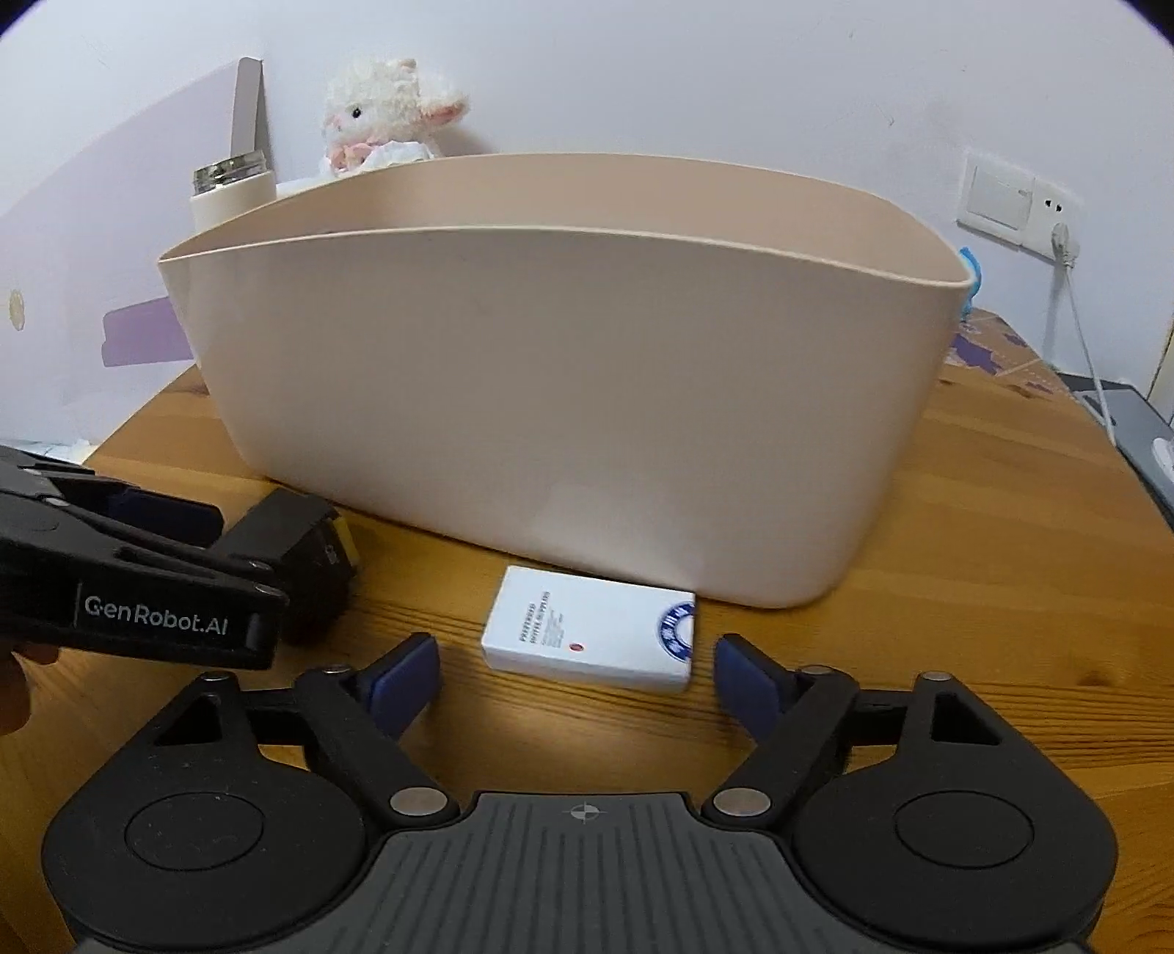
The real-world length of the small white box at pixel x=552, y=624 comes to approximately 5.9 centimetres.
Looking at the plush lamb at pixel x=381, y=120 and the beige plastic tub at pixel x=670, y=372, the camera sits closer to the beige plastic tub.
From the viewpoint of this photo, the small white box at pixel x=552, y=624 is 15.7 centimetres away.
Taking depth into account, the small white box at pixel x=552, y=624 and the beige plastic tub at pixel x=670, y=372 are 8.0 centimetres apart.
